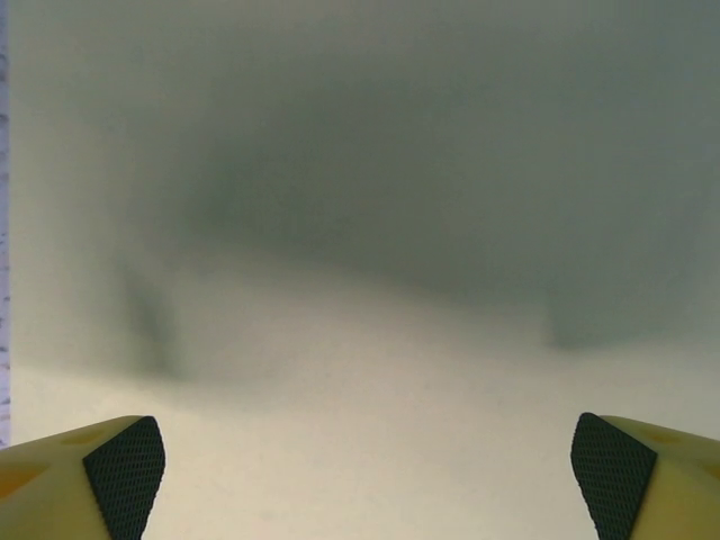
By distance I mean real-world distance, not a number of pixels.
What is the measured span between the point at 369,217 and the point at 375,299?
0.020 meters

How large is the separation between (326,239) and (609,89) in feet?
0.219

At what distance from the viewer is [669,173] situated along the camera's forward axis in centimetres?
9.7

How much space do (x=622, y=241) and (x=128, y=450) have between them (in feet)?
0.372

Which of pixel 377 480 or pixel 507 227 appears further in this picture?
pixel 377 480

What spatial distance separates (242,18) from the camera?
0.082 metres

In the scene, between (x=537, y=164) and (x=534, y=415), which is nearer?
(x=537, y=164)

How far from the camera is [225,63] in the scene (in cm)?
8.5

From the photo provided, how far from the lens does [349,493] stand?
124 mm

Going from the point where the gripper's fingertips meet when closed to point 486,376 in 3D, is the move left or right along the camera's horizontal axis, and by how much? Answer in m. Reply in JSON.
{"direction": "right", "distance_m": 0.031}

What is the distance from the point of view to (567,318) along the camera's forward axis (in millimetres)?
108

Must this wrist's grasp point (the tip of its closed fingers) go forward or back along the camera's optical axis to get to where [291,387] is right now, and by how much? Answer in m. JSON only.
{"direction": "forward", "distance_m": 0.018}

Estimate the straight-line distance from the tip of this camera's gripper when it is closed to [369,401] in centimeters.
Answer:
2.1

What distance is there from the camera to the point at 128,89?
8.5cm

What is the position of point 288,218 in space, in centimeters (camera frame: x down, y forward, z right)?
(-1.2, 9.6, -1.6)

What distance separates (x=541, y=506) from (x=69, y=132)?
6.11 inches

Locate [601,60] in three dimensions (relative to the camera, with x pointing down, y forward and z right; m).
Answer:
(-0.043, 0.088, 0.048)

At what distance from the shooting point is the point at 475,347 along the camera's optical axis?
4.32 inches

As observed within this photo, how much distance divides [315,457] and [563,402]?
6.8 cm

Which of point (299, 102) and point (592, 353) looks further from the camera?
point (592, 353)

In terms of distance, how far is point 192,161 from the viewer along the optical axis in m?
0.090

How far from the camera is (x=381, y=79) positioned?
0.087 m

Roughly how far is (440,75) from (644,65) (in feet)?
0.138

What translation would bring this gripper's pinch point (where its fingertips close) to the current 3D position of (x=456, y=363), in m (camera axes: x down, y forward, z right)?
(-0.012, 0.018, 0.022)

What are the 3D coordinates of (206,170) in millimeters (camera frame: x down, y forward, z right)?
(-22, 91, -32)
